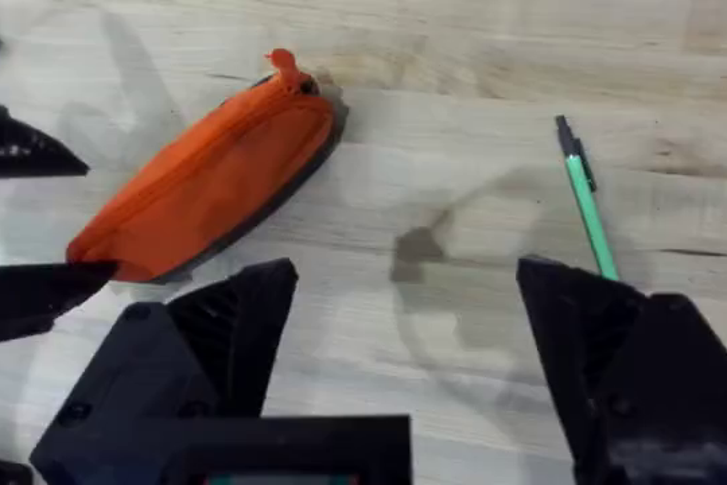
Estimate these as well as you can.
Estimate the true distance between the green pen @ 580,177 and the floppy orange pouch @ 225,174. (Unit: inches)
My estimate is 10.4 in.
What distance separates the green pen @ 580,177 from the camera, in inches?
14.9 in or so.
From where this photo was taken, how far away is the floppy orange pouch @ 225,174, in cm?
Roughly 35.1 cm.
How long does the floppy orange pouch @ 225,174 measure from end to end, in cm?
close to 21.0 cm
